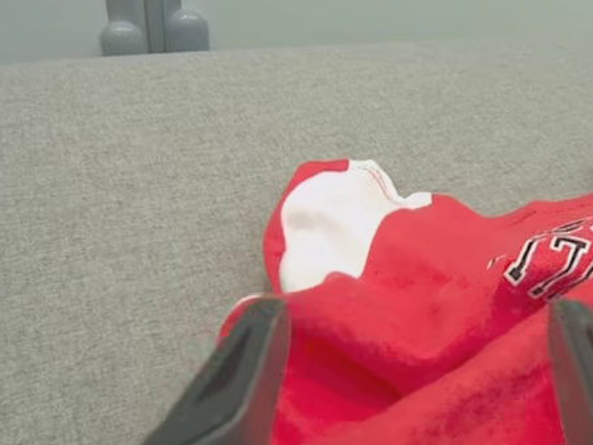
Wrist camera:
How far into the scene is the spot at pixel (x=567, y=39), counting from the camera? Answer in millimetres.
The depth is 464 millimeters.
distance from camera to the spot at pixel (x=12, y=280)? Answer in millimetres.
The spot at pixel (x=12, y=280) sits about 231 millimeters away.
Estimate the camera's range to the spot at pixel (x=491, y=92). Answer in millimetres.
Its depth is about 367 millimeters.
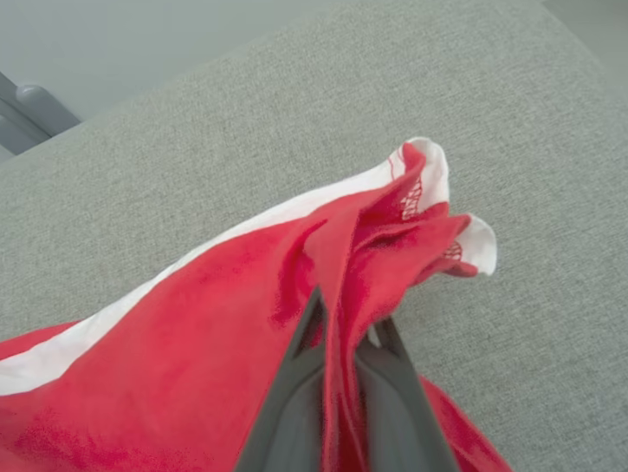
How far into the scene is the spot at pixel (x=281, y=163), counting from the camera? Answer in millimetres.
The depth is 247 millimeters.
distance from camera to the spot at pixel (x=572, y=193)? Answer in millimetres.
The spot at pixel (x=572, y=193) sits about 205 millimeters away.
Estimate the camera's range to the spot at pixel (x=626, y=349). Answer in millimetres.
Its depth is about 171 millimeters.
